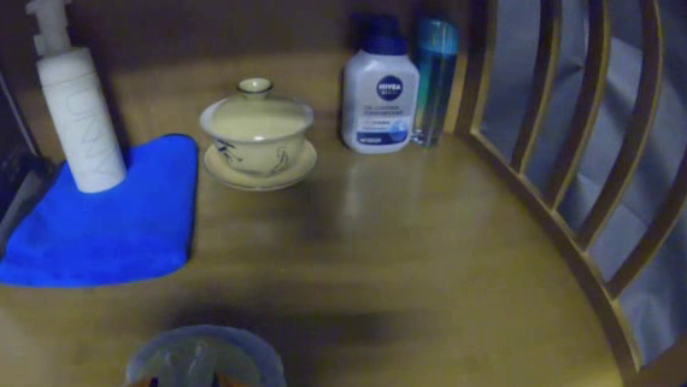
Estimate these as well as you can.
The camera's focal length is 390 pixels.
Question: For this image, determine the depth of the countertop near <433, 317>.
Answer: 216 mm.

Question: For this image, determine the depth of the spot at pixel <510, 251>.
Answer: 271 mm.

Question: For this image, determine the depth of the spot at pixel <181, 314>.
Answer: 193 mm.

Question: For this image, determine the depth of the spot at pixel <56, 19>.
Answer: 189 mm.

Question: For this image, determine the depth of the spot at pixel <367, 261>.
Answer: 248 mm.

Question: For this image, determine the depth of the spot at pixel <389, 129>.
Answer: 337 mm.

